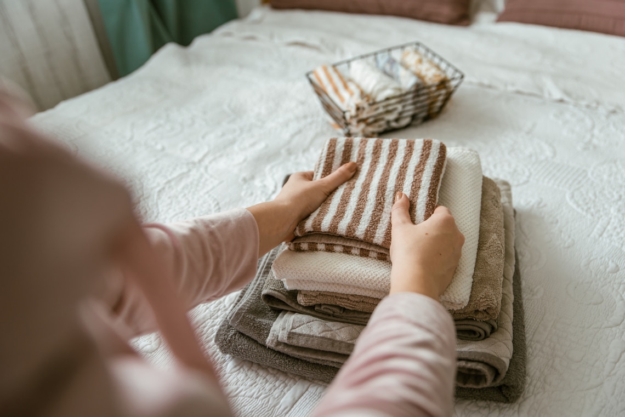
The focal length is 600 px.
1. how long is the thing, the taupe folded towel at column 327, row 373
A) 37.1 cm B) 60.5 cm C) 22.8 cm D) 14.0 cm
A) 37.1 cm
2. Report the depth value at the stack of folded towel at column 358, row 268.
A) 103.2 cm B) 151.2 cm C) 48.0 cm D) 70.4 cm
D) 70.4 cm
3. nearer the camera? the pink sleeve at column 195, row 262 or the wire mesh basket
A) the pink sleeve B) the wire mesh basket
A) the pink sleeve
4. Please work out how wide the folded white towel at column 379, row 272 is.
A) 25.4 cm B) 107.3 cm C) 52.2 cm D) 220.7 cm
A) 25.4 cm
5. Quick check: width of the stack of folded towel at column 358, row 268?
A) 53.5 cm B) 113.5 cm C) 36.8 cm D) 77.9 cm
C) 36.8 cm
